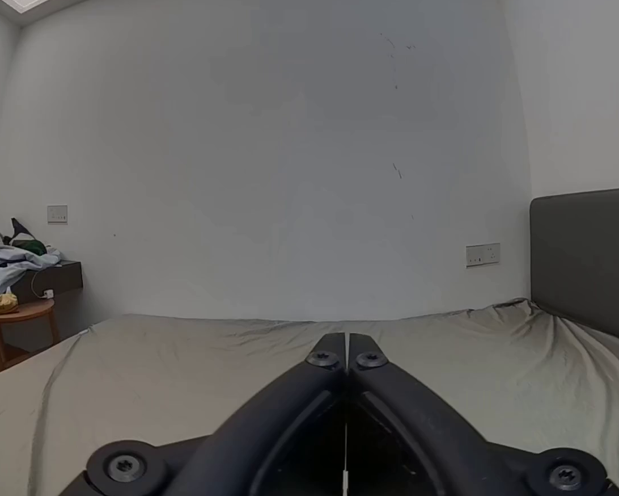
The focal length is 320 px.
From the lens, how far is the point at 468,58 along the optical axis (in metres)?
1.235

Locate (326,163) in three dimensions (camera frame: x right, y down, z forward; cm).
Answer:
(7.1, -36.0, 133.8)

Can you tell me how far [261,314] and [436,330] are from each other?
737 millimetres

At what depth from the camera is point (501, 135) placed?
4.142 feet

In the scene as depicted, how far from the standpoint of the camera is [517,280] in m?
1.322

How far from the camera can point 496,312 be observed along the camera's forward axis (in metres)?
1.245

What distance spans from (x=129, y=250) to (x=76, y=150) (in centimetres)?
64.7

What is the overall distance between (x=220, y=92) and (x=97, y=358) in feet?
3.969

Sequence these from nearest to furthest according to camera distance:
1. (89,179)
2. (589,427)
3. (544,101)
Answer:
(589,427)
(544,101)
(89,179)

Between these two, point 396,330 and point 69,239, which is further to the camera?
point 69,239

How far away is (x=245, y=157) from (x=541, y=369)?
4.446ft

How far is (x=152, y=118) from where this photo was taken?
1379 mm

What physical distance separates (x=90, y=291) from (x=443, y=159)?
1.883 meters

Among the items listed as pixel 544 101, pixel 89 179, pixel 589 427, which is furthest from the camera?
pixel 89 179

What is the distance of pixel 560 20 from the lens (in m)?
0.800

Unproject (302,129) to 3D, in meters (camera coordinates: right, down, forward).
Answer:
(-0.038, -0.508, 1.332)

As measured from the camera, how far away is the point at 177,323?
4.523ft

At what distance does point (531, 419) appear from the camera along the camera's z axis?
0.541m

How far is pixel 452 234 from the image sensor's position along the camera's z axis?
1.327 meters

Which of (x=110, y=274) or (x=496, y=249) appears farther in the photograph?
(x=110, y=274)

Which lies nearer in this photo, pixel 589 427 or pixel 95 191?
pixel 589 427

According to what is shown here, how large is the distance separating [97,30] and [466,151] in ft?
7.100

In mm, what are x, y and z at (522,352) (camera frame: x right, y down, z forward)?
(654, 362, 851)
